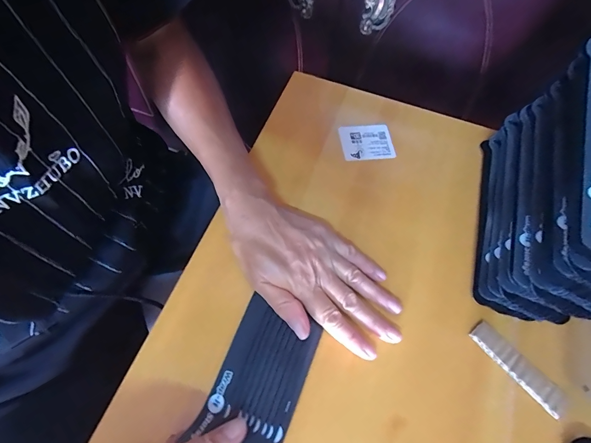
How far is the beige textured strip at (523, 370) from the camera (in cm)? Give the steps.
Edges: (475, 325), (564, 411)
Real size ≈ 10.3 cm
Size in pixels = √((564 - 475)² + (411 - 325)²) = 124 px
Focal length ≈ 330 px
Distance from the camera = focal length × real size / size in pixels = 330 × 10.3 / 124 = 27.4 cm
